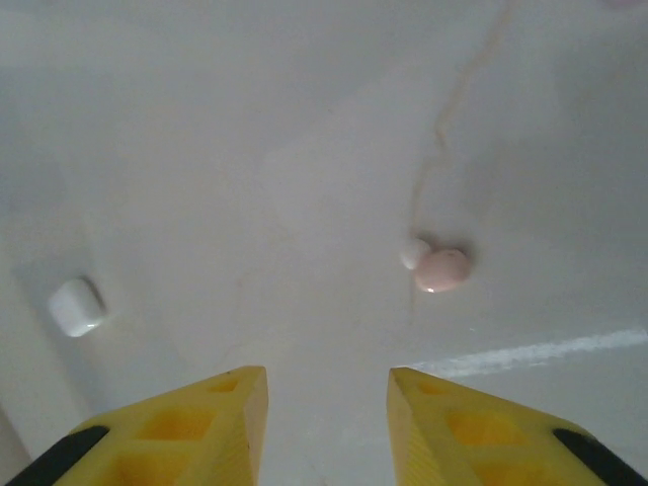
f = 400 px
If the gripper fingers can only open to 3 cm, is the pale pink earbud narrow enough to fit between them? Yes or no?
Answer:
yes
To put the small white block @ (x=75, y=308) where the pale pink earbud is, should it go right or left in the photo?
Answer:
right
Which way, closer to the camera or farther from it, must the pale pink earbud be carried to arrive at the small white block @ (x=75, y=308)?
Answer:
farther
